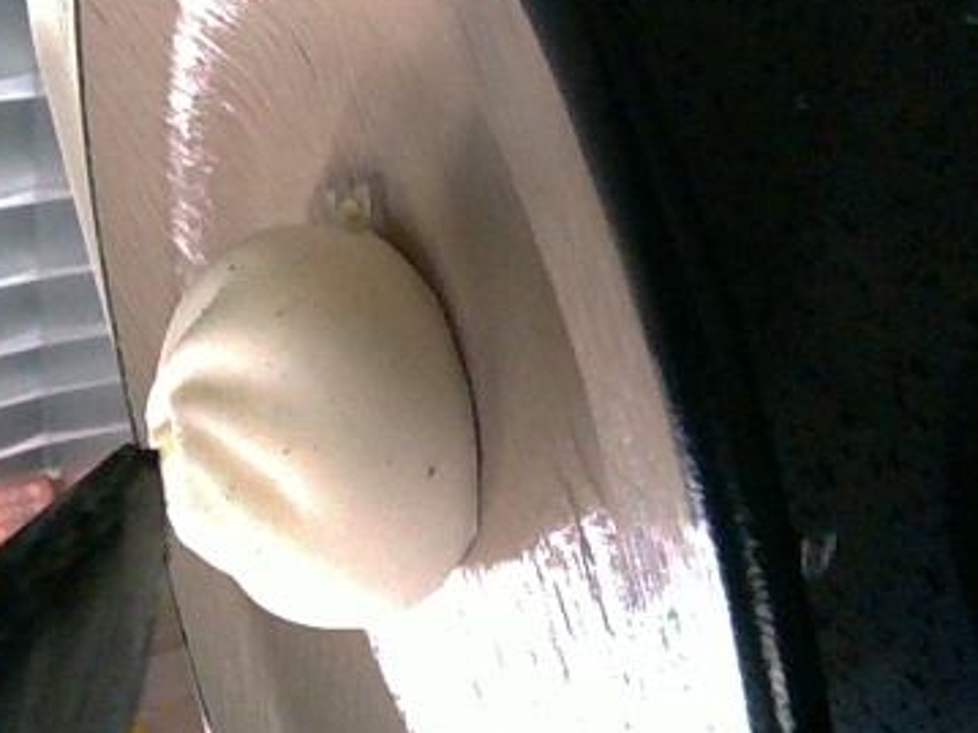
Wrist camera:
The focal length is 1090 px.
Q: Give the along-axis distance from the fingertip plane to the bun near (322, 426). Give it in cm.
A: 2.5 centimeters or so.
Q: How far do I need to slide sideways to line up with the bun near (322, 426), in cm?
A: Estimate: 2.3 centimeters to the left.
